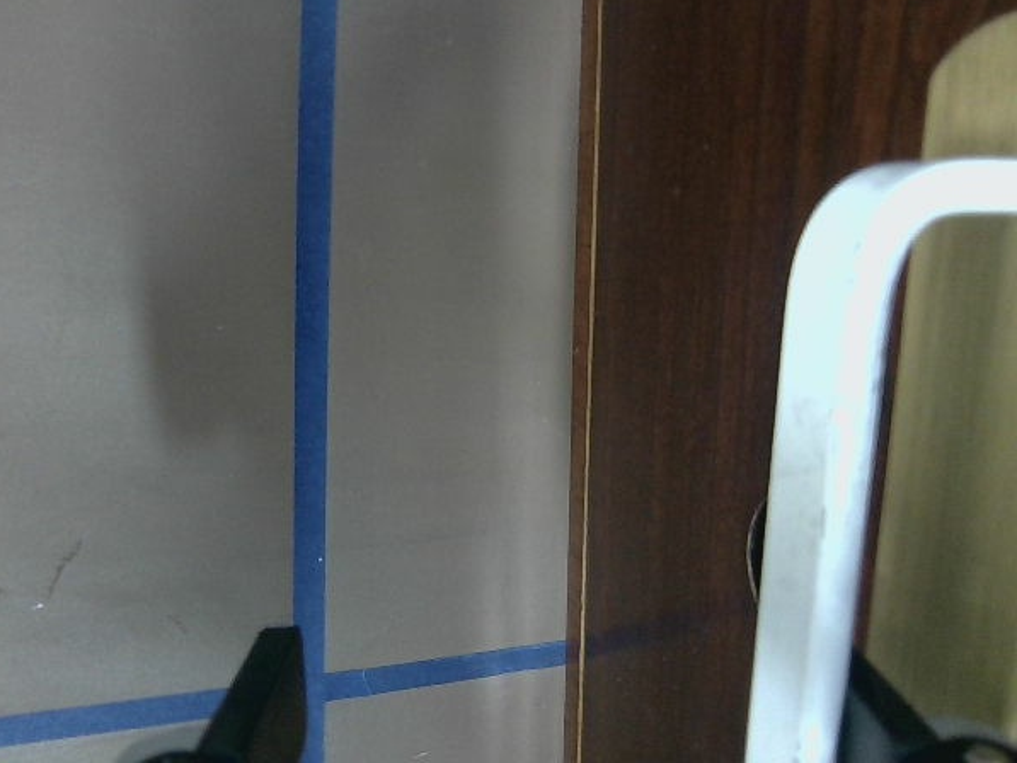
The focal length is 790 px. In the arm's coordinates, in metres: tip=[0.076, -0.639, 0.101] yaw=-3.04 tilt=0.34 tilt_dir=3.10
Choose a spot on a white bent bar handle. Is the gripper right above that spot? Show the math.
White bent bar handle: at (864, 227)
Going straight down, the gripper lands at: (409, 487)
Gap right in the picture ≈ 0.029 m
Gap up in the picture ≈ 0.081 m
Picture right, in the arm's axes = (cos(yaw), sin(yaw)) = (cos(-3.04), sin(-3.04)) = (-0.995, -0.101)
Picture up, in the arm's axes = (-sin(yaw), cos(yaw)) = (0.101, -0.995)
Move = gap right * picture right + gap up * picture up = 0.029 * (-0.995, -0.101) + 0.081 * (0.101, -0.995) = (-0.021, -0.084) m
Target = tip + move = (0.076, -0.639) + (-0.021, -0.084) = (0.055, -0.723) m
Length of the move = sqrt((-0.021)^2 + (-0.084)^2) = 0.087 m
Lined up (within 0.02 m)? 0.087 >= 0.02, so no
